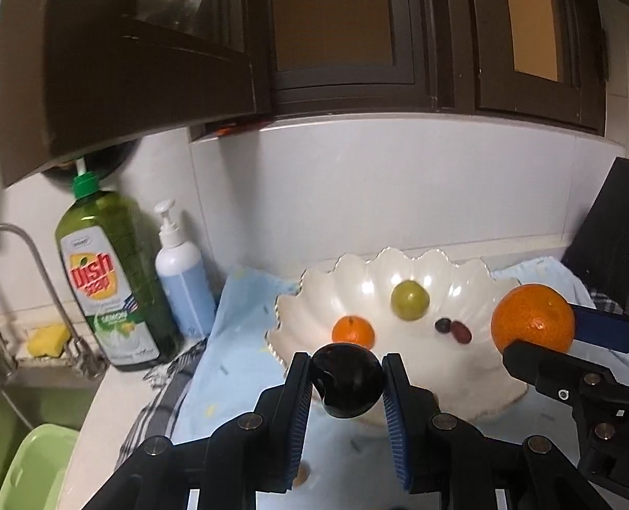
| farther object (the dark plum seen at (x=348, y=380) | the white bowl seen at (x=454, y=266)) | white bowl |
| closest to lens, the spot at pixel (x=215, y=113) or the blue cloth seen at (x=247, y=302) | spot at pixel (x=215, y=113) |
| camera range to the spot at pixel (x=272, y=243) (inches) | 17 |
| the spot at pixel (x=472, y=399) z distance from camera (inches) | 10 |
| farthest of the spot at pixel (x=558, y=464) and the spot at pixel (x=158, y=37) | spot at pixel (x=158, y=37) |
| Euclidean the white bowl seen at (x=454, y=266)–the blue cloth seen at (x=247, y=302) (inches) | 11 |
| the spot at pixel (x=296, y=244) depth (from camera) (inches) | 17 |
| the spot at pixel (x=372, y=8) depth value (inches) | 17 |
